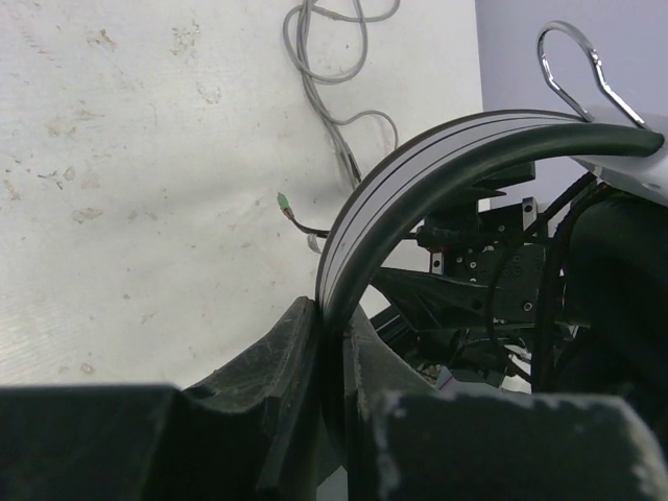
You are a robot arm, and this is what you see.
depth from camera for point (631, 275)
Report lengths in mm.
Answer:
148 mm
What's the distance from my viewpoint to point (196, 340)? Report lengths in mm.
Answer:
430 mm
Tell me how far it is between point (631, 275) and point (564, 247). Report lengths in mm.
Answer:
35 mm
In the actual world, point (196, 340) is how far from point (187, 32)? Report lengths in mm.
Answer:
276 mm
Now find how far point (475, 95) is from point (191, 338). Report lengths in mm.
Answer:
588 mm
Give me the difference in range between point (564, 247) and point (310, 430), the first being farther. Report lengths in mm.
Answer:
85 mm
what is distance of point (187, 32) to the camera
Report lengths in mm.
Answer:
395 mm
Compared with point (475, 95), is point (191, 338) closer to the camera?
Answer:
yep
